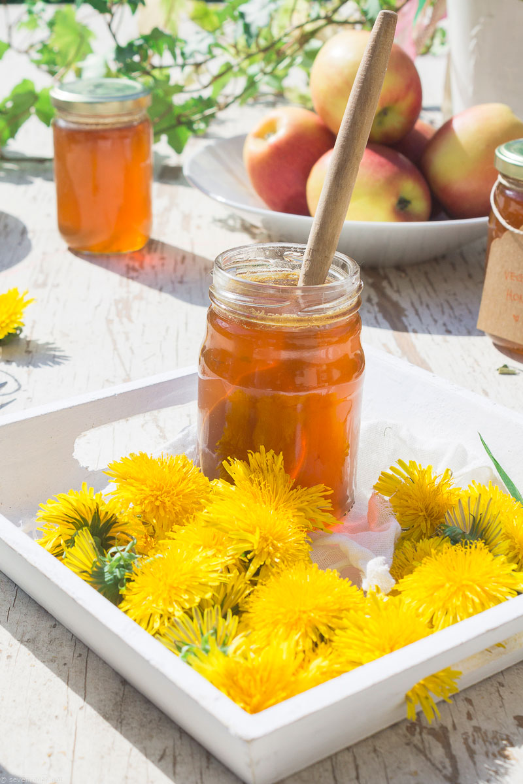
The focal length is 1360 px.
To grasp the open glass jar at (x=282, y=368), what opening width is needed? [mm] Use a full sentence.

In reality, the open glass jar at (x=282, y=368) is 75 mm wide.

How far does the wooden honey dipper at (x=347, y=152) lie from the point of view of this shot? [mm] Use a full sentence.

The distance between the lens and the wooden honey dipper at (x=347, y=152) is 619 mm.

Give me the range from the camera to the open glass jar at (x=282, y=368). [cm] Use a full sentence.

From the lens, the open glass jar at (x=282, y=368) is about 61.8 cm away.

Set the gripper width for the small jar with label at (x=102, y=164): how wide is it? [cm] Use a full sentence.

The breadth of the small jar with label at (x=102, y=164) is about 6.8 cm.

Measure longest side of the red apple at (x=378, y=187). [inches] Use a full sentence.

The estimated length of the red apple at (x=378, y=187) is 3.3 in.

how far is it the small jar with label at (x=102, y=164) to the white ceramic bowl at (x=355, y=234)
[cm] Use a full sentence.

As the crow flies, the small jar with label at (x=102, y=164) to the white ceramic bowl at (x=355, y=234) is 18.4 cm.

